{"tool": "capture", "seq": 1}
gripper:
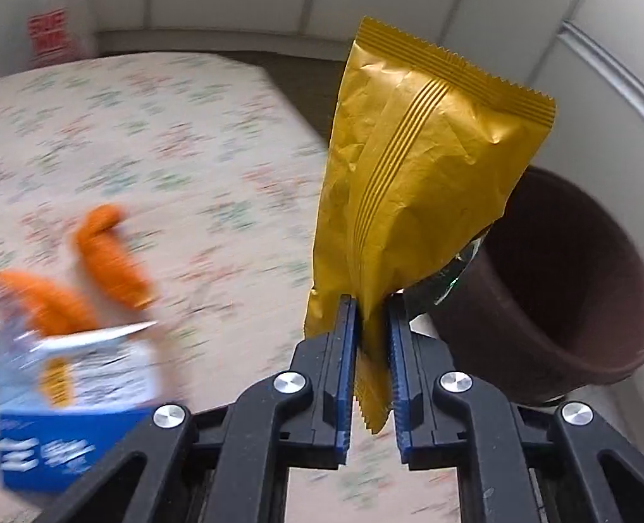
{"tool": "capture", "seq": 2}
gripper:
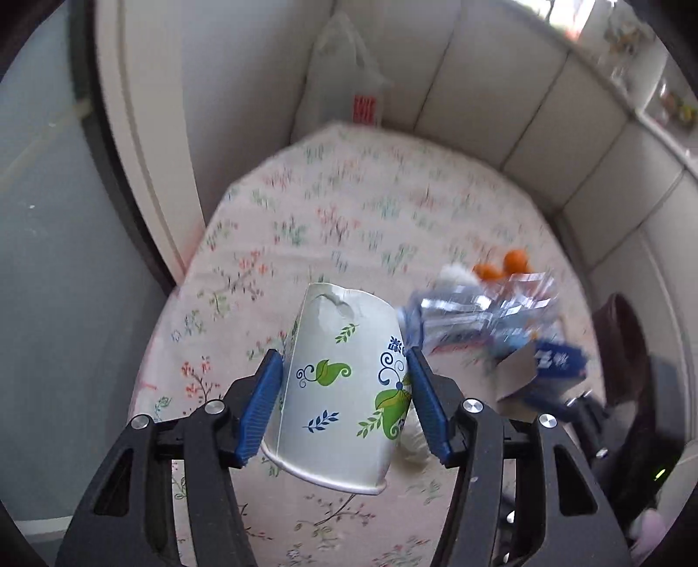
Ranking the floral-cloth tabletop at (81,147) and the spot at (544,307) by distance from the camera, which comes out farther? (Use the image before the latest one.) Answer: spot at (544,307)
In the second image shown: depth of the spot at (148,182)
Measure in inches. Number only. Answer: 6
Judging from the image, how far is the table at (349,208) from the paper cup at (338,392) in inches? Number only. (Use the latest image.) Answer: 10
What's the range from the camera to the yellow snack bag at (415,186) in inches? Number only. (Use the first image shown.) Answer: 3
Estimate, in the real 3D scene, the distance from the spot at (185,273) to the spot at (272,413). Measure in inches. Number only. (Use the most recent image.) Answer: 9
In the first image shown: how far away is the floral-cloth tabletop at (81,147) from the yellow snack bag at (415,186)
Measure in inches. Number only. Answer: 14
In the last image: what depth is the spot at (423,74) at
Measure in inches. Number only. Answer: 27
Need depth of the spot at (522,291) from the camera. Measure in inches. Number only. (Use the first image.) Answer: 20
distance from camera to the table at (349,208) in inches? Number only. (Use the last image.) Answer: 13
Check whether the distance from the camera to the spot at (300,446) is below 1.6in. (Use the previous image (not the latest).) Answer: no
